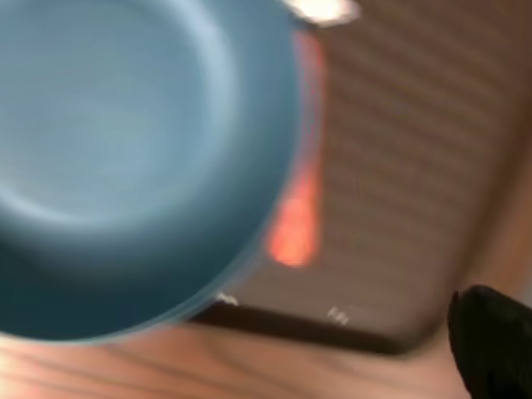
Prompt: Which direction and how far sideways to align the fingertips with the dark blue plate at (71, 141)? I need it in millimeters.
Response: left by 65

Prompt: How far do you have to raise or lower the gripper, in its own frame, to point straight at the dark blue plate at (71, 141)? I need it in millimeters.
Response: down by 51

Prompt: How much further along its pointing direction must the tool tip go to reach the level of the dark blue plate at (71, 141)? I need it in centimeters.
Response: 16.7

